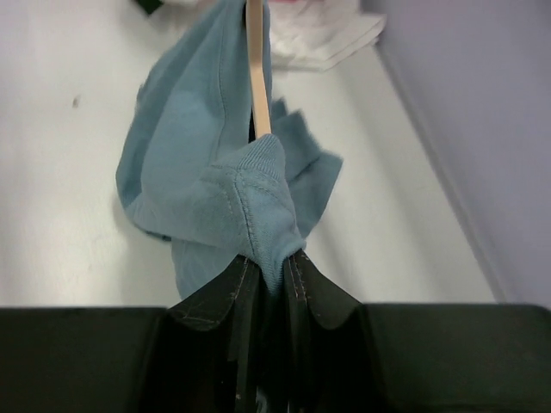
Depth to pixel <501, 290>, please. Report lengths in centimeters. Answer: 58.7 centimeters
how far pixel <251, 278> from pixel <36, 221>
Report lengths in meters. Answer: 0.460 meters
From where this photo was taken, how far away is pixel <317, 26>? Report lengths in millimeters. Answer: 634 millimeters
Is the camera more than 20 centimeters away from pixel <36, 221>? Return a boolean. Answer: true
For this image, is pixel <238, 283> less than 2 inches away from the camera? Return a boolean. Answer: false
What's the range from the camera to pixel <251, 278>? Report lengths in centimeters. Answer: 10.3 centimeters
